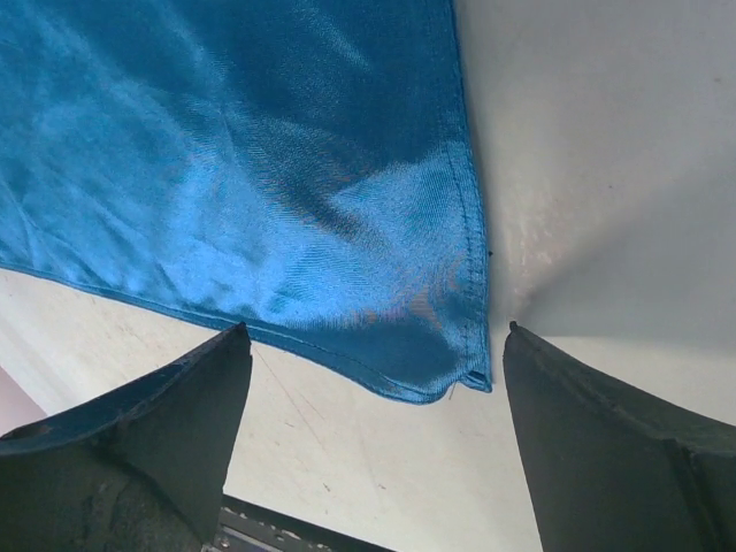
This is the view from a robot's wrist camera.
whats closer to the camera the surface at (680, 91) or the surface at (567, 190)
(A) the surface at (680, 91) (B) the surface at (567, 190)
A
Depth estimate for the surface at (727, 470), please.
(A) 1.3 centimetres (B) 0.7 centimetres (C) 5.2 centimetres (D) 2.6 centimetres
C
Camera distance of the surface at (154, 163)?
(A) 33.5 centimetres (B) 55.0 centimetres (C) 90.1 centimetres (D) 20.5 centimetres
D
does the surface at (564, 176) exceed 30 centimetres in distance from the camera
(A) No (B) Yes
A
